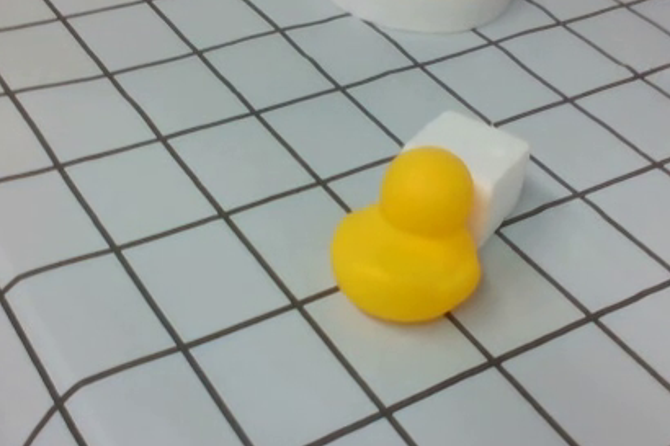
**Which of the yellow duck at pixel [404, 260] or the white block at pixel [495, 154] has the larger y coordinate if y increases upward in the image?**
the white block

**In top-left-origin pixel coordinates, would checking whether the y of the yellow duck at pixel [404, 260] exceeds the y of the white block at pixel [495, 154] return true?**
yes

